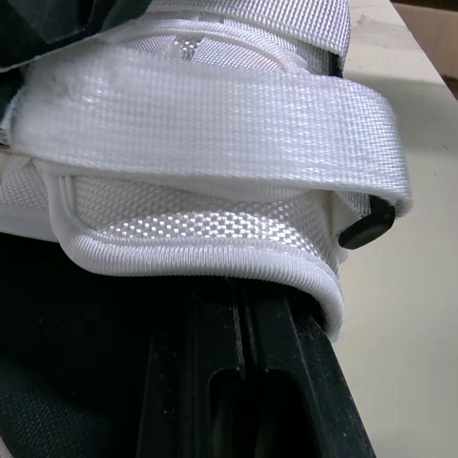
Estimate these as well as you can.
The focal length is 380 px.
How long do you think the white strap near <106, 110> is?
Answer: 6.9 cm
